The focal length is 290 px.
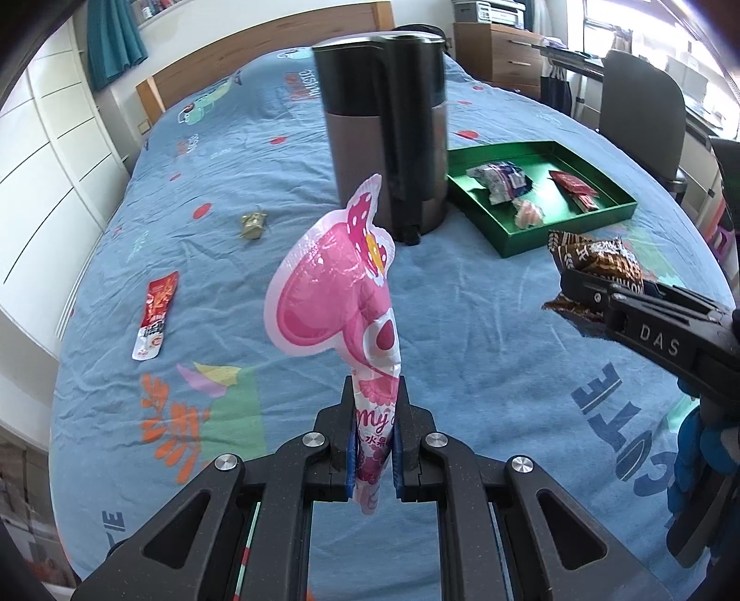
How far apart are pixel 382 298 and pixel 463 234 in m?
0.271

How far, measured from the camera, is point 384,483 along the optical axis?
18.3 centimetres

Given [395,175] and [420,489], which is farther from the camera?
[395,175]

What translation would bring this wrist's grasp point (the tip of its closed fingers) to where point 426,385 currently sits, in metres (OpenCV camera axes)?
(0.045, 0.025, 0.093)

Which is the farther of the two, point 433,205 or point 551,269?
point 433,205

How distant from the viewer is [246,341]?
0.271m

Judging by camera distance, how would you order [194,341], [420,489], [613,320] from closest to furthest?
[420,489]
[613,320]
[194,341]

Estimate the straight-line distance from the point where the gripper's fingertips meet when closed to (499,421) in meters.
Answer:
0.132

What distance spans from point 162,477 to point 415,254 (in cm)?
36.6

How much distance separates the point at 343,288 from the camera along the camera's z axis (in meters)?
0.071

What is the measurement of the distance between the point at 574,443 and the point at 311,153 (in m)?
0.598

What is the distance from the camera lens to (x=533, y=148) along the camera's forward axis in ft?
1.327

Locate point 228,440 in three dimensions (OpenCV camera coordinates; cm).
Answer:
(-13.0, 11.6, 21.5)

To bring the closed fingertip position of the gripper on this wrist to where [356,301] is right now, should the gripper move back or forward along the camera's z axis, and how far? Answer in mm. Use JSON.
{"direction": "back", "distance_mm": 57}

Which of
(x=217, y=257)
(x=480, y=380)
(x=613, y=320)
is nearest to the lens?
(x=613, y=320)

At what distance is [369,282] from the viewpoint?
0.246ft

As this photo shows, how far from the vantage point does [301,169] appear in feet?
1.474

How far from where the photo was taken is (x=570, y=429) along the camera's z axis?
177 millimetres

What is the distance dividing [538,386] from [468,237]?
185 millimetres

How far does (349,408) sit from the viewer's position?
90 mm

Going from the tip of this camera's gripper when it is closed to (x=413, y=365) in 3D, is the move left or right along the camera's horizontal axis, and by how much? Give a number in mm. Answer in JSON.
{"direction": "right", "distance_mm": 35}

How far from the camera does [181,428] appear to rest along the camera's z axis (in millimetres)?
224

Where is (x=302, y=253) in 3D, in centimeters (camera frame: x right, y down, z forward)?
(-1.7, -1.4, 6.7)

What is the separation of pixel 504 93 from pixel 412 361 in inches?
39.31

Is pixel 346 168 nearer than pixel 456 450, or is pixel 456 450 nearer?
pixel 456 450

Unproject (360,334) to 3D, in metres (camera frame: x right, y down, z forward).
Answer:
(-0.003, 0.006, 0.077)

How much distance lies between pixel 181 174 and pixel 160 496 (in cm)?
84.7
